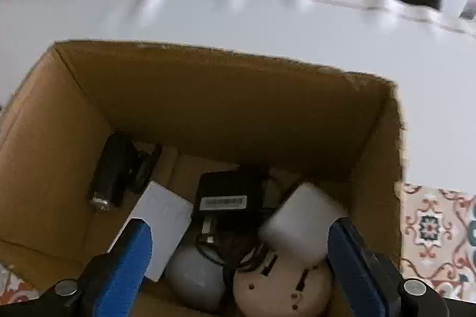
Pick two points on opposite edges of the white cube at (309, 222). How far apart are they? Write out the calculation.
True size ≈ 5.0 cm
Edge pixels: (286, 252), (330, 196)
Apparent size = √((330 − 286)² + (252 − 196)²) = 71 px
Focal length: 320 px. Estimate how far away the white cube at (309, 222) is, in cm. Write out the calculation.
Distance from the camera = focal length × true size / apparent size = 320 × 5.0 / 71 = 22.5 cm
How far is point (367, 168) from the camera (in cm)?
19.7
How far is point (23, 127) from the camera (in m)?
0.19
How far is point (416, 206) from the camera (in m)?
0.28
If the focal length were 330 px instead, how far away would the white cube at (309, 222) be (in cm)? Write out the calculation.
Distance from the camera = focal length × true size / apparent size = 330 × 5.0 / 71 = 23.2 cm
